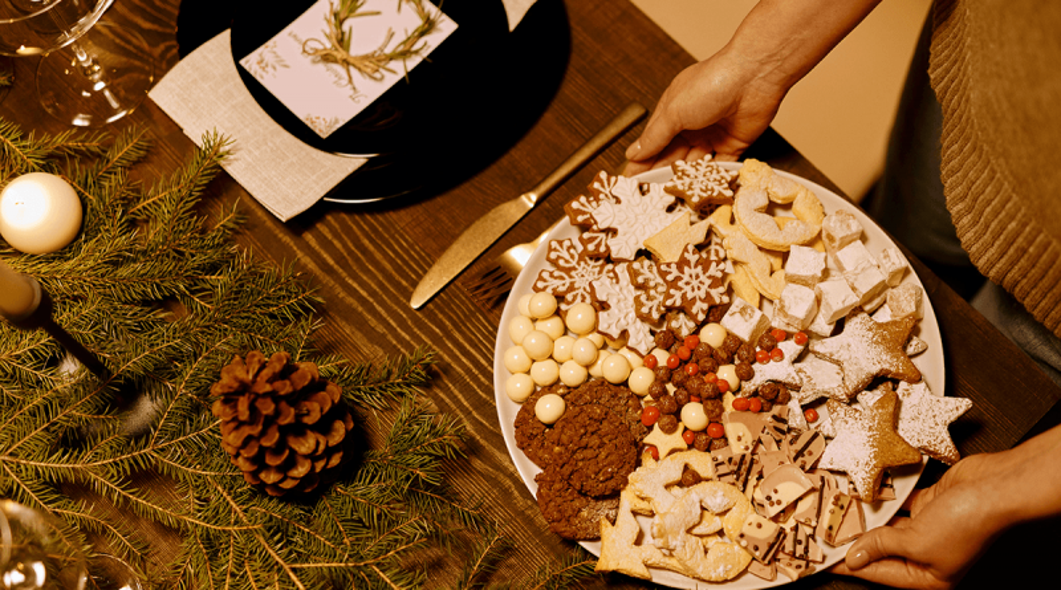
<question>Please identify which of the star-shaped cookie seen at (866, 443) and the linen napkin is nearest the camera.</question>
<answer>star-shaped cookie</answer>
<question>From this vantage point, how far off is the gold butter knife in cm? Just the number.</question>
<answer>63.4</answer>
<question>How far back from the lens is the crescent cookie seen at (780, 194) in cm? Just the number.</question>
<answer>59.1</answer>
